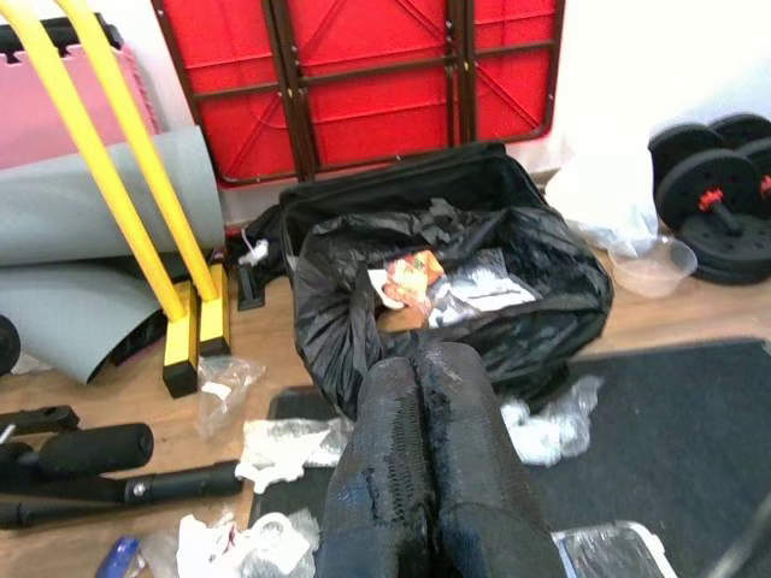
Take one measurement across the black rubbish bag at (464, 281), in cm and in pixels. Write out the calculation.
Real span ~ 48.2 cm
Edges: (294, 303), (600, 265)
Apparent span = sqrt((600 - 294)**2 + (303 - 265)**2) = 308 px
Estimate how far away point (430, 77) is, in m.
1.09
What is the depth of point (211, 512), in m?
0.74
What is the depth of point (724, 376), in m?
0.84
